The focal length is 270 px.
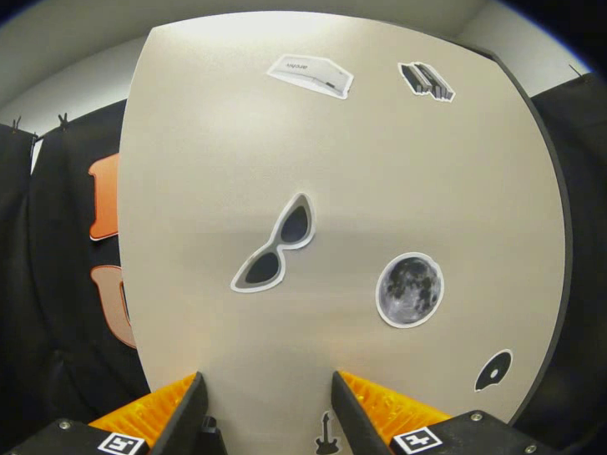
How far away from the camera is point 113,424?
5.6 cm

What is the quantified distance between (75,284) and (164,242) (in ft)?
2.77

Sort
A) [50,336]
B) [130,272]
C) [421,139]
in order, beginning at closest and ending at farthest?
[130,272] < [421,139] < [50,336]

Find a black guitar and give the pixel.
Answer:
(325, 442)

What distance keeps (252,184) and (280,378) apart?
0.11m

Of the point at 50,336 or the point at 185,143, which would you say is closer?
the point at 185,143

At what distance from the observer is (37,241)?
0.60m

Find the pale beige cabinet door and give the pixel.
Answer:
[346, 204]

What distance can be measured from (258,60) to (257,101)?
0.125 feet

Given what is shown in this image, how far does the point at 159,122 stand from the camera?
0.12m

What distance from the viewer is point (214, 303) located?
118 millimetres

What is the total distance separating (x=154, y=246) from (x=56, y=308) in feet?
3.00

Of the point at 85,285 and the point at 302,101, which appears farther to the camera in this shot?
the point at 85,285

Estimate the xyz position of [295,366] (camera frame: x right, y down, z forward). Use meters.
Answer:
(-0.003, 0.080, 0.123)

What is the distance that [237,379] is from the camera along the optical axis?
0.12m

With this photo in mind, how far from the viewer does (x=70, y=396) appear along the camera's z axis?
48.8 centimetres

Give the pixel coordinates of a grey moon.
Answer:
(410, 288)

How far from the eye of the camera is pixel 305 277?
12.6 centimetres

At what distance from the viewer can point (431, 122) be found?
14.5 cm

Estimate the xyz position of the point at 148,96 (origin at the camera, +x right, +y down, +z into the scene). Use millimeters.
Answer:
(-81, -88, 118)
